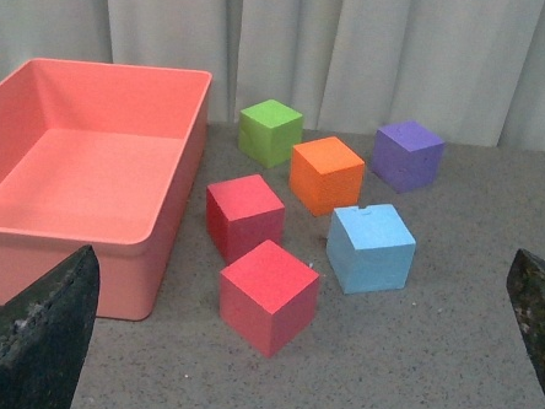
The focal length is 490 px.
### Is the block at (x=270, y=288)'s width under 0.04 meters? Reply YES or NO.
NO

